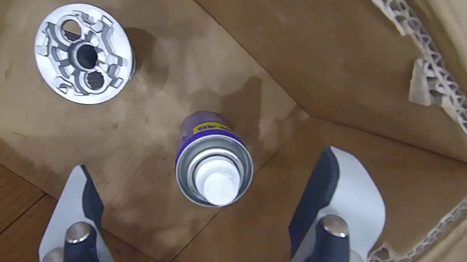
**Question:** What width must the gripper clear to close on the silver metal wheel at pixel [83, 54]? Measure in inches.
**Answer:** Roughly 2.3 inches.

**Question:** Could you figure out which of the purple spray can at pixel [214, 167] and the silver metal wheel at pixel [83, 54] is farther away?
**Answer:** It would be the silver metal wheel.

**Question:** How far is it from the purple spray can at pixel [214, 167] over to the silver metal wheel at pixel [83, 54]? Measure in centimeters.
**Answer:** Looks like 11.0 centimeters.

